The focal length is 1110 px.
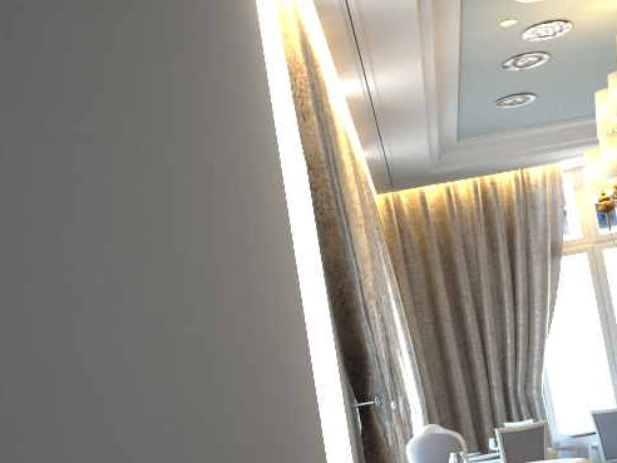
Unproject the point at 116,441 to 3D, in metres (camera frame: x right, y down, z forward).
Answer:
(-0.37, 0.40, 2.15)

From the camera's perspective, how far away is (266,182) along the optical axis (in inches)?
200

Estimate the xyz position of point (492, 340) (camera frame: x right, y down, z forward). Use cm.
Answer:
(218, 129, 1306)

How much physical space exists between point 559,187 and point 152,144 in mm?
11092

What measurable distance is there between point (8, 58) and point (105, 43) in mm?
703

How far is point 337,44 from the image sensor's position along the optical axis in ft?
26.9

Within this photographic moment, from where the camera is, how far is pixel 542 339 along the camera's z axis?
1293 cm

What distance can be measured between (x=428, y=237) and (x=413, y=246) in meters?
0.29

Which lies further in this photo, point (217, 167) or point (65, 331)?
point (217, 167)

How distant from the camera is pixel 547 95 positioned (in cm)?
1137

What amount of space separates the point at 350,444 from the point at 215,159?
3.52m

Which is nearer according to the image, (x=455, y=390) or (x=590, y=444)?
(x=590, y=444)

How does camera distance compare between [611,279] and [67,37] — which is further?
[611,279]

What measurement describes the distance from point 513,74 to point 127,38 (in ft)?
26.4

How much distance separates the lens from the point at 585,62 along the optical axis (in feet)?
34.2

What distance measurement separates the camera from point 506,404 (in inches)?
514

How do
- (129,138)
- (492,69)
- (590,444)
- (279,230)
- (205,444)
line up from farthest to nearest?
(590,444) → (492,69) → (279,230) → (205,444) → (129,138)

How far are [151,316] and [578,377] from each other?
18.0m

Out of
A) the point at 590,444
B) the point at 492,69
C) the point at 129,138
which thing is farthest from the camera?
the point at 590,444

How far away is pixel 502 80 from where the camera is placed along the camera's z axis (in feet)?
34.8

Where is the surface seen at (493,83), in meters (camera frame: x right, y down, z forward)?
(1.77, -1.42, 10.65)

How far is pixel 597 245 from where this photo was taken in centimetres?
1359

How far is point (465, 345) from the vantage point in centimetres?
1336
